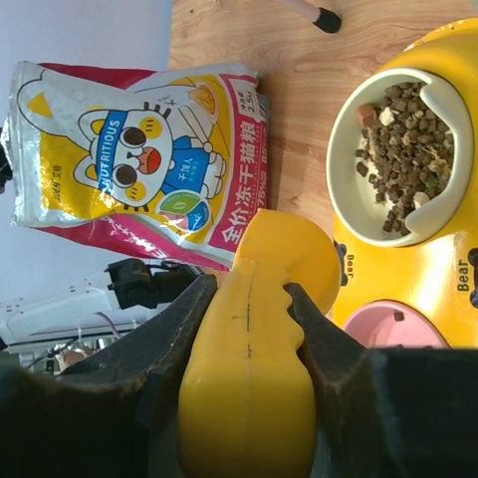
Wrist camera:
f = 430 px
The real width of the bag is roughly 11 inches.
Along the camera's viewing axis, the pet food seen at 406,144 is 12 inches out.
The range from the camera to the bag is 17 inches.
